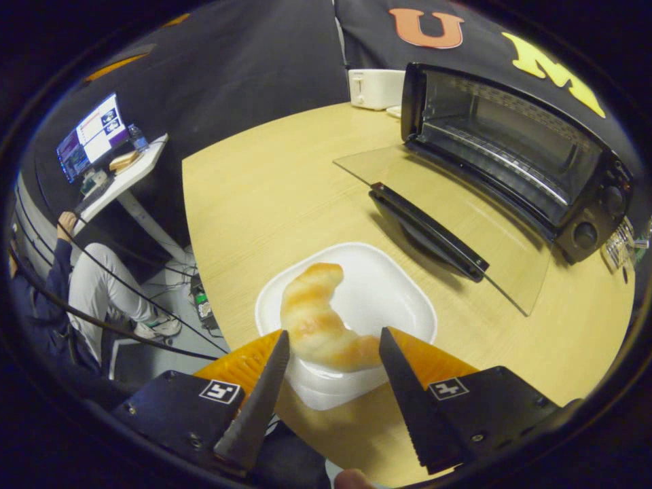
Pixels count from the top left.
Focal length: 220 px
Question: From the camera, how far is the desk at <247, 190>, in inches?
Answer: 13.0

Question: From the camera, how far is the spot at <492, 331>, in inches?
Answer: 5.7

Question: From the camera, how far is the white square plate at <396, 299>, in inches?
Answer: 7.3

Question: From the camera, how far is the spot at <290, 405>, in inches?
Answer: 5.1

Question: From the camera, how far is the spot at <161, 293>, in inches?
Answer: 34.9

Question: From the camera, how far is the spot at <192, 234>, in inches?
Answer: 11.1

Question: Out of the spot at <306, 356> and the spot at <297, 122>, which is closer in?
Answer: spot at <306, 356>

